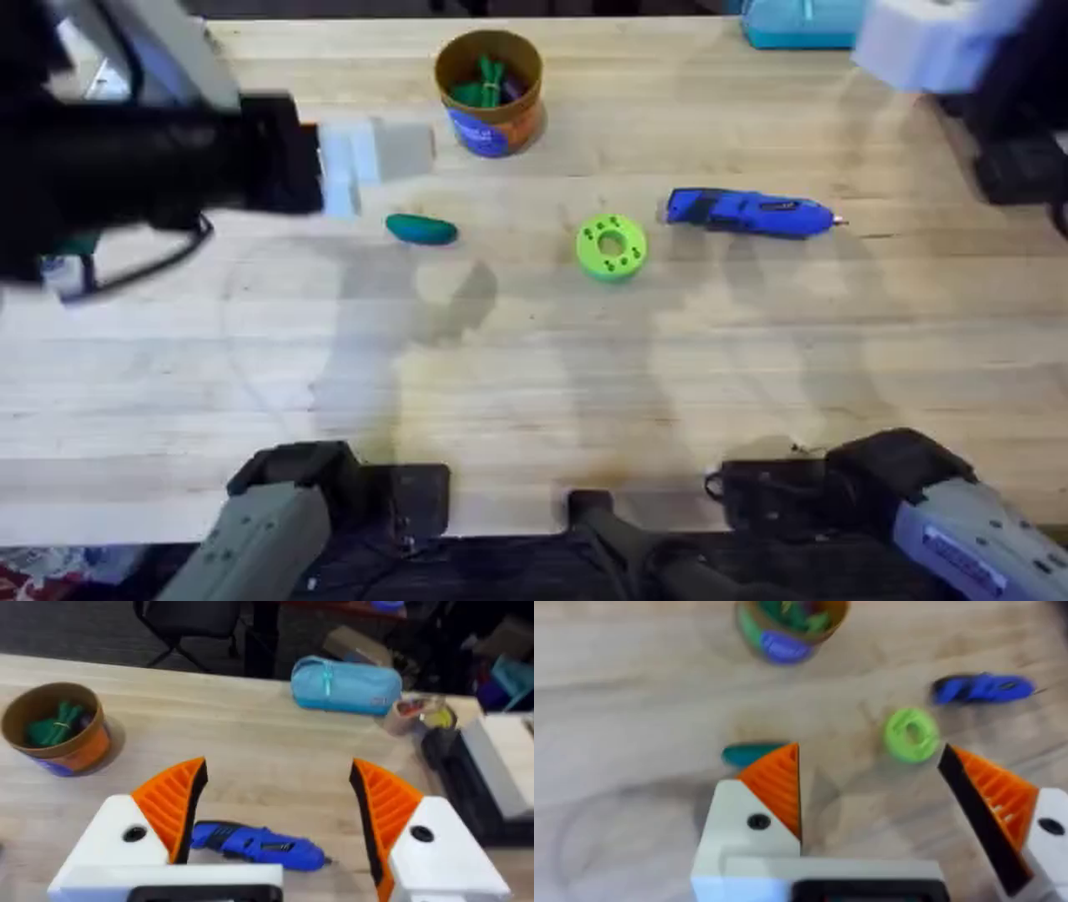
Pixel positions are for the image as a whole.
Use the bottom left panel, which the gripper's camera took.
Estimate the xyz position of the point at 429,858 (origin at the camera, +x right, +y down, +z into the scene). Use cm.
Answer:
(6.1, 4.3, 11.7)

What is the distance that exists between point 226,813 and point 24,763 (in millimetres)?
368

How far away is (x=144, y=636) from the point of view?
2.009m

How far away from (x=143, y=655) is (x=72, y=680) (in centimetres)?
137.6

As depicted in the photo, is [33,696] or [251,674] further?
[251,674]

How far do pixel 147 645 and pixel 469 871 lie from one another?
2155 millimetres

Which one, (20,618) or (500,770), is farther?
(20,618)

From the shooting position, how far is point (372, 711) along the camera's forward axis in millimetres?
672

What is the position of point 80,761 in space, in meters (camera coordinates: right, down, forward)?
(-0.314, 0.023, 0.503)

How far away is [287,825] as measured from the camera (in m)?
0.519

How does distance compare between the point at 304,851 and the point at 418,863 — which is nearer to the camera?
the point at 418,863

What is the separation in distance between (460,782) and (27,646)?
235.7cm

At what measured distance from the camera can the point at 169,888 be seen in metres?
0.100

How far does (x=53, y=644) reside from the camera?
6.225 ft

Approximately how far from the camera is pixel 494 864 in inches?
20.23

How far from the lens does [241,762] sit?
0.580 m

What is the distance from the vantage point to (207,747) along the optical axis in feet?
1.939

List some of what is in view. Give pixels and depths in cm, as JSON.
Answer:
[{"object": "dark floor", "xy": [75, 626], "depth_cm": 200.9}, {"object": "black chair", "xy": [187, 621], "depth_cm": 133.8}]
